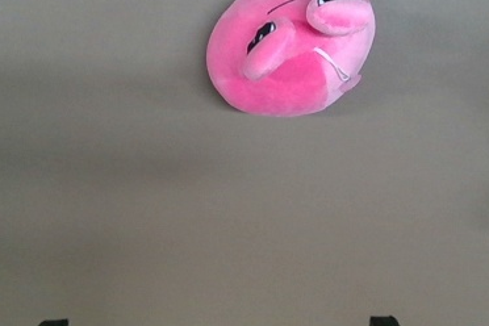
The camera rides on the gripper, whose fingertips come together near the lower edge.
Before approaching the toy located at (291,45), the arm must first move 5.2cm to the right and 11.4cm up.
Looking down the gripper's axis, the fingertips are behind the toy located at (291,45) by 36.9cm.
